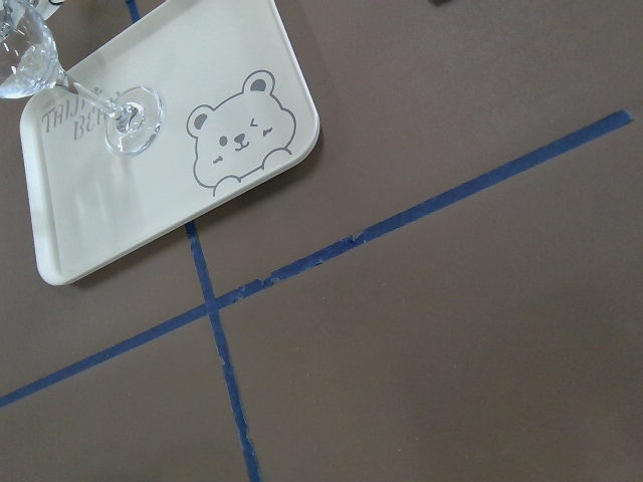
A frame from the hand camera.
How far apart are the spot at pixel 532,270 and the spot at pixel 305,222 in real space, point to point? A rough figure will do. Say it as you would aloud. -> six inches
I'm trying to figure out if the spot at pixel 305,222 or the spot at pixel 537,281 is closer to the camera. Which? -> the spot at pixel 537,281
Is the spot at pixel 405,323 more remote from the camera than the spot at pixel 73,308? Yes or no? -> no
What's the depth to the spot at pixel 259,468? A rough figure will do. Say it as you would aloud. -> thirteen inches
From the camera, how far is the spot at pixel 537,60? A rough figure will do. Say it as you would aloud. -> thirteen inches
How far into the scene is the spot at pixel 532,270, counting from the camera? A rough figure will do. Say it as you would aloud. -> twelve inches
